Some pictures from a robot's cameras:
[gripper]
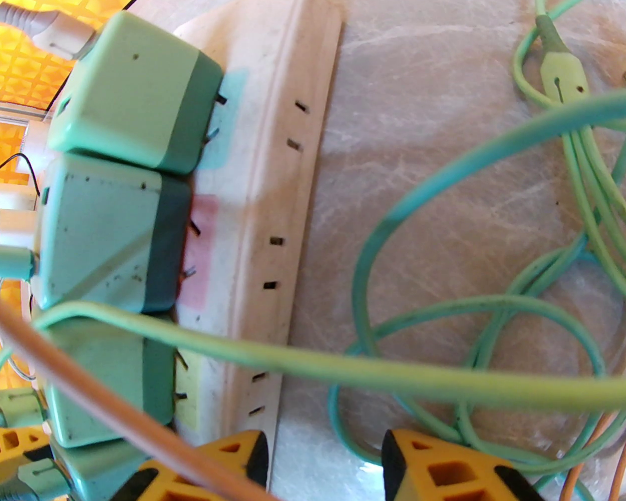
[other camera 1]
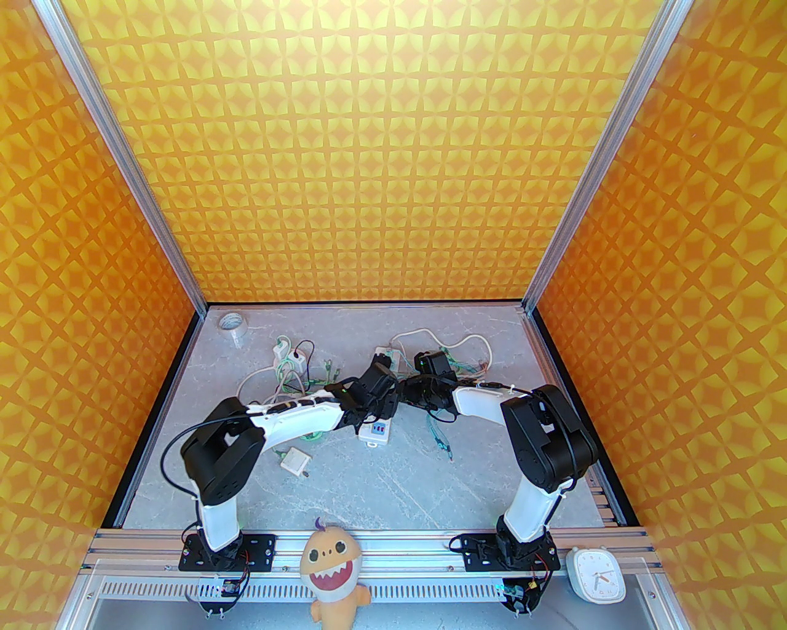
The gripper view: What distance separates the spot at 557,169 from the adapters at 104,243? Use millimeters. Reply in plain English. Best guess: 130 millimeters.
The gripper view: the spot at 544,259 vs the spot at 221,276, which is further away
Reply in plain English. The more distant is the spot at 221,276.
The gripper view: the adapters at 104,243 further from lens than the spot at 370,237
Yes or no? no
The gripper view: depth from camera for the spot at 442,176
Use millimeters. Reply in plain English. Around 90 millimeters.
